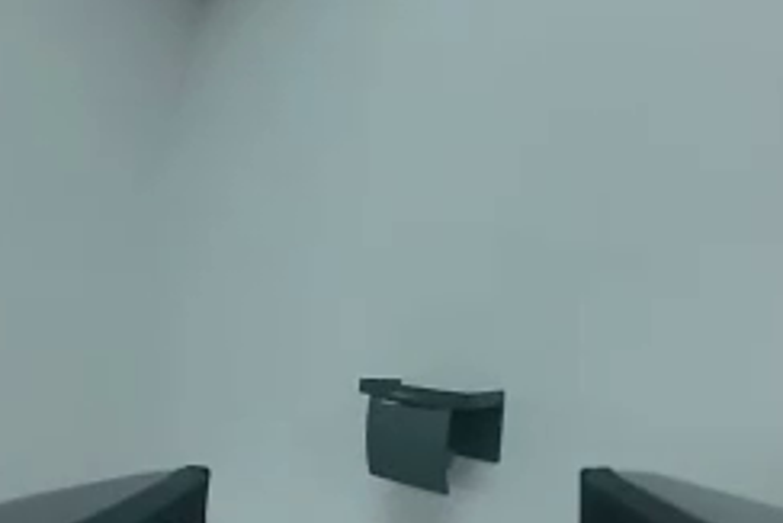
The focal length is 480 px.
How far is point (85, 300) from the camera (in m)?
1.226
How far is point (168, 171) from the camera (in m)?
1.452
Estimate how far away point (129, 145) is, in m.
1.380
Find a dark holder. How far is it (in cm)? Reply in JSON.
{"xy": [428, 434], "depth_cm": 57.4}
